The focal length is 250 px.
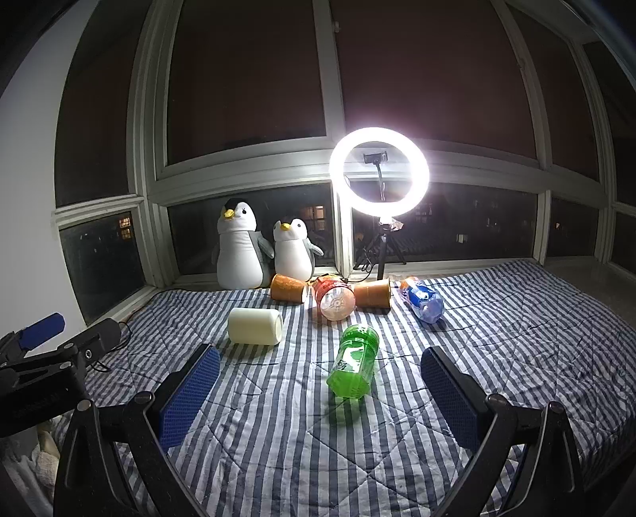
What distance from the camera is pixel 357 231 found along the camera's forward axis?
80.1 centimetres

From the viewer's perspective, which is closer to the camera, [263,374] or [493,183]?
[263,374]

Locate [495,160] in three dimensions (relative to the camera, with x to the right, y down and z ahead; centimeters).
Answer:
(63.4, -41.3, 63.6)

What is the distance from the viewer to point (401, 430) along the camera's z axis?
263mm

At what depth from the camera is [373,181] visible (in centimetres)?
71.4

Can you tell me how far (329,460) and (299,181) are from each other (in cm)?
73.0

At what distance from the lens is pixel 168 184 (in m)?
0.727

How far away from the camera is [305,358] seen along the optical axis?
43.3 centimetres

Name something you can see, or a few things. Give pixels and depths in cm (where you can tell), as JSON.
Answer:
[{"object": "lit ring light", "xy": [380, 171]}, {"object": "blue bottle", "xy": [422, 299], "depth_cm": 48.6}, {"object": "green bottle", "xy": [354, 366], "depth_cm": 32.1}, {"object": "red bottle", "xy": [333, 299], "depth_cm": 53.0}]

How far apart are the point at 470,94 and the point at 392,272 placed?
0.763 metres

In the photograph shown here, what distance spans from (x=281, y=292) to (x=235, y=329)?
195 millimetres

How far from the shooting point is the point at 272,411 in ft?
1.034

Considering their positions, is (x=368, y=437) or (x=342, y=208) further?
(x=342, y=208)

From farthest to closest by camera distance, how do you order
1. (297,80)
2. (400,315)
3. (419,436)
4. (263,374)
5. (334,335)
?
(297,80), (400,315), (334,335), (263,374), (419,436)

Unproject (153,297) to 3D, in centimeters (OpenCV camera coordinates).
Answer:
(-59.2, 7.6, 73.4)

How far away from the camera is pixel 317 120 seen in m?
0.670

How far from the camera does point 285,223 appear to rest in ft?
2.340

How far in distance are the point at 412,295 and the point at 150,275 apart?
36.57 inches
